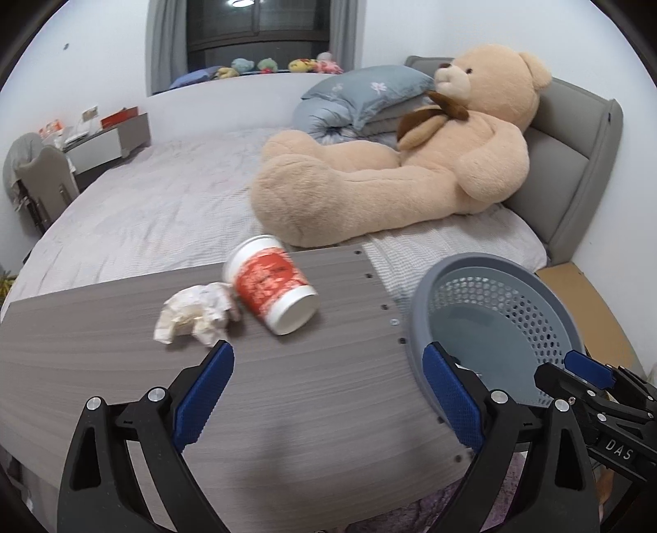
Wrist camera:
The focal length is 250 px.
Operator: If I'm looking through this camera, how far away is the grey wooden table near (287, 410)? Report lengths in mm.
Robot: 187 mm
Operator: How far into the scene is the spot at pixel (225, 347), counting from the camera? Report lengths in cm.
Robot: 10.5 cm
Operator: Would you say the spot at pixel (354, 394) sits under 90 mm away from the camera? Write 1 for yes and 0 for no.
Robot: 0
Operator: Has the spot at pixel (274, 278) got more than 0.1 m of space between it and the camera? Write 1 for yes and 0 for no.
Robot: 1
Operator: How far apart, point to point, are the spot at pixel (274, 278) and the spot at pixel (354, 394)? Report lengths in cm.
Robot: 12.4 cm
